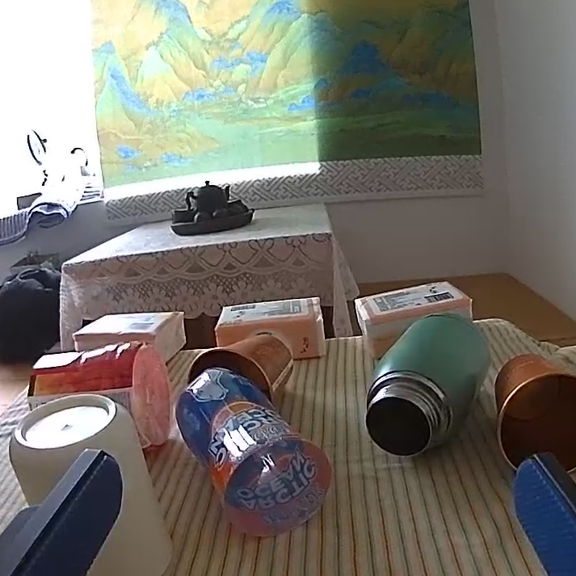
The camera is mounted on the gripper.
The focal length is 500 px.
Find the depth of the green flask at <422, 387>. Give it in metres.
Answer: 0.314 metres
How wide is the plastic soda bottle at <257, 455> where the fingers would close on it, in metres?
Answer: 0.056 metres
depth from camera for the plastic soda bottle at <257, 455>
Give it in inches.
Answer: 10.1 inches
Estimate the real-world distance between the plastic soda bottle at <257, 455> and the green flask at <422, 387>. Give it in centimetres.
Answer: 11.8 centimetres
